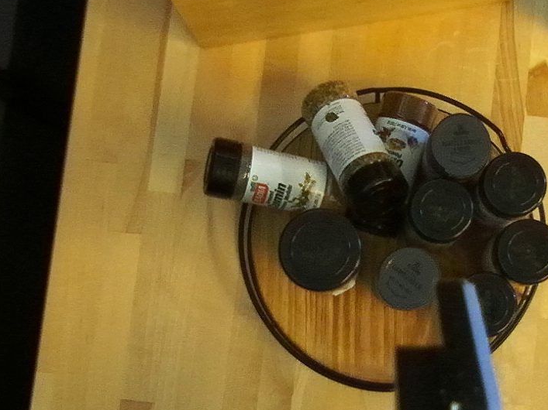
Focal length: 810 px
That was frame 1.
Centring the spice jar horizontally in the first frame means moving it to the left.
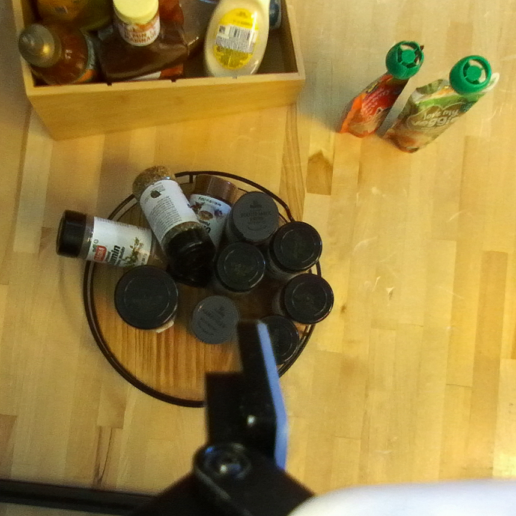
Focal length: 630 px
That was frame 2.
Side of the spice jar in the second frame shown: left.
